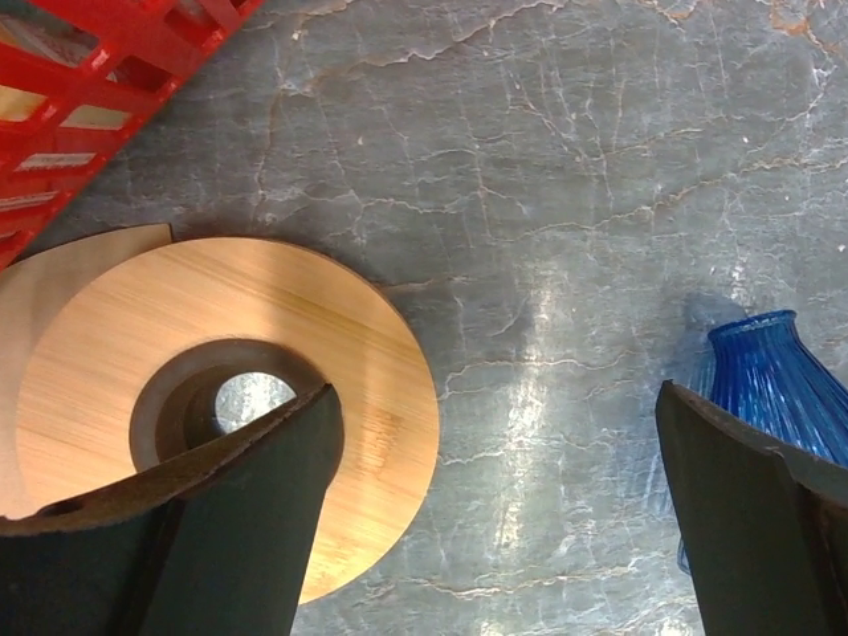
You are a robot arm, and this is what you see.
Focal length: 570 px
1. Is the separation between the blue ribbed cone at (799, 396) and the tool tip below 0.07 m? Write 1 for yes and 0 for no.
0
